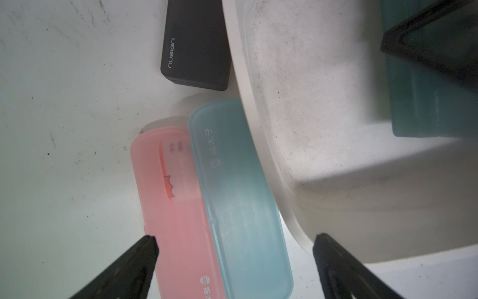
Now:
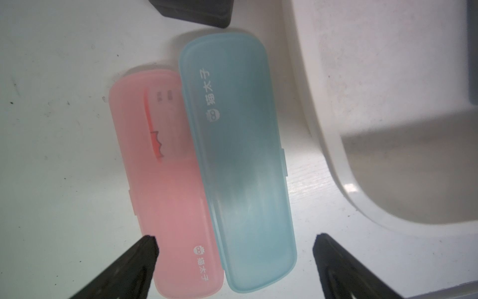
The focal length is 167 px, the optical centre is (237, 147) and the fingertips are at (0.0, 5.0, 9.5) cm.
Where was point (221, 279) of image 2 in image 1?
out of view
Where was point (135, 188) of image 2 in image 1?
[149, 224]
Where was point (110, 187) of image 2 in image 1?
[126, 224]
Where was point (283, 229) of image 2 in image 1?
[278, 258]
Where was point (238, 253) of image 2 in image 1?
[240, 281]
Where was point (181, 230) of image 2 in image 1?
[188, 261]
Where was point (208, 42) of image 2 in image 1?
[211, 107]
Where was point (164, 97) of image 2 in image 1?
[176, 147]
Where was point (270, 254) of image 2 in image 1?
[268, 282]
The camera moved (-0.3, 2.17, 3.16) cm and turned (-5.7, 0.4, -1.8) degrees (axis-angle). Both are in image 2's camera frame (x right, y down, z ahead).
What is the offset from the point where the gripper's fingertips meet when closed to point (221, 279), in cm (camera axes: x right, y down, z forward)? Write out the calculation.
Match in image 1: out of view, so can't triangulate
Depth ≈ 17.3 cm
Right of the camera ≈ -1.7 cm
Down from the camera ≈ 12.8 cm
Offset = (right, down, depth) - fingertips = (-1.7, 12.8, 17.3) - (0.0, 5.0, 9.5) = (-1.7, 7.8, 7.8) cm
Between the fingers? no
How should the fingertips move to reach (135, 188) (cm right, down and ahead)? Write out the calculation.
Match in image 1: (149, 224)
Lens distortion: small, but non-square pixels can throw off triangulation
Depth ≈ 16.2 cm
Right of the camera ≈ -9.8 cm
Down from the camera ≈ 3.8 cm
Offset = (right, down, depth) - fingertips = (-9.8, 3.8, 16.2) - (0.0, 5.0, 9.5) = (-9.8, -1.2, 6.7) cm
Between the fingers? no
